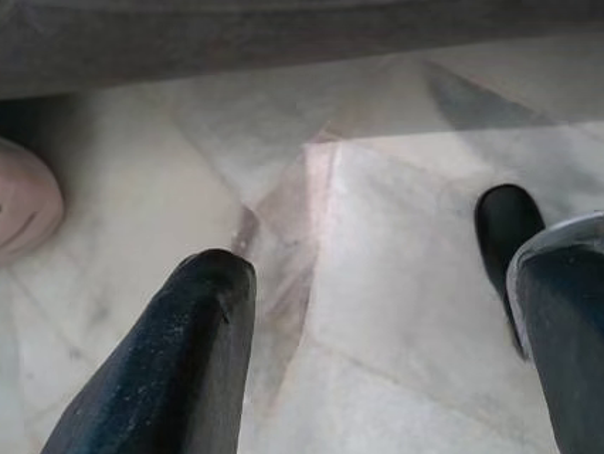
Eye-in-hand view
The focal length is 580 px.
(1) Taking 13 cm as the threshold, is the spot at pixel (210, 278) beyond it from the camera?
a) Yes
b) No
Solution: b)
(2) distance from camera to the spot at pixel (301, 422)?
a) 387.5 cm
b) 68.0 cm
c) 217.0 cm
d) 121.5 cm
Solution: b)
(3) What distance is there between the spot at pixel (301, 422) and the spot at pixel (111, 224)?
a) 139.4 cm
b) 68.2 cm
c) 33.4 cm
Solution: c)
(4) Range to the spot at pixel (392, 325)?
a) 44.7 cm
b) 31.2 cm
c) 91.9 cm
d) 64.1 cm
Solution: d)
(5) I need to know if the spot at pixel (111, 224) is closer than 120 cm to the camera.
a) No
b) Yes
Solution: b)
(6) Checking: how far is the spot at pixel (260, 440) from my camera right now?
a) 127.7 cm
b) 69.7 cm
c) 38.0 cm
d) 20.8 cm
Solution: b)
